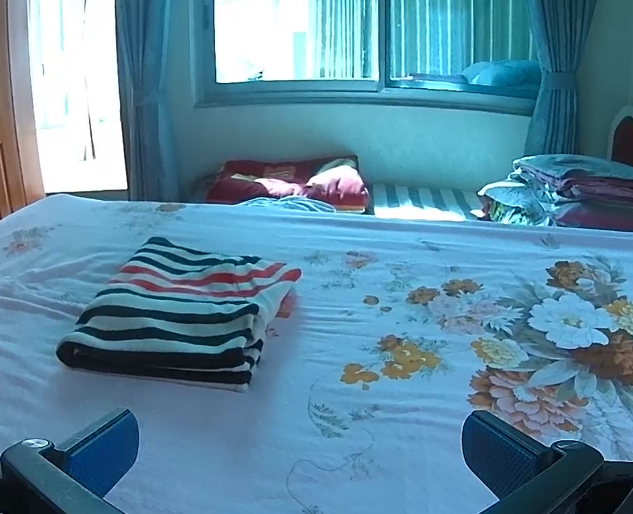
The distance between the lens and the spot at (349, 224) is 92.2 cm.
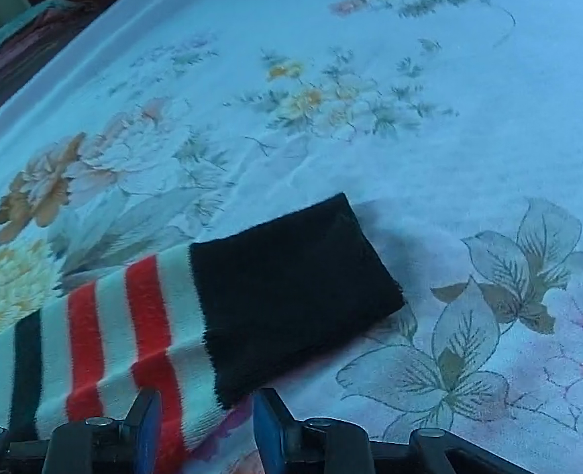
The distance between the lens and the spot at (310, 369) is 17.9 cm.
